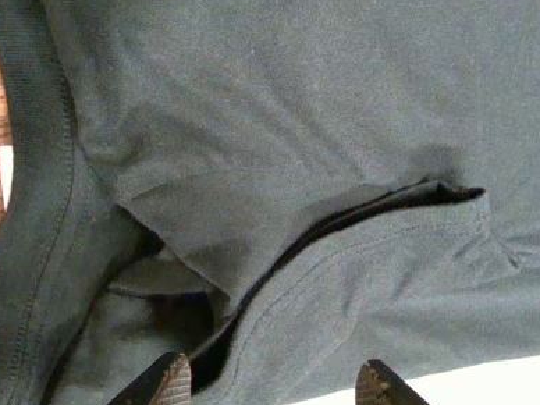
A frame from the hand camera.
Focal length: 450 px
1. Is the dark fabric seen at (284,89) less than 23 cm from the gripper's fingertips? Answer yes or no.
Yes
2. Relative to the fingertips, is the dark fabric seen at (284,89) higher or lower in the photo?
Higher
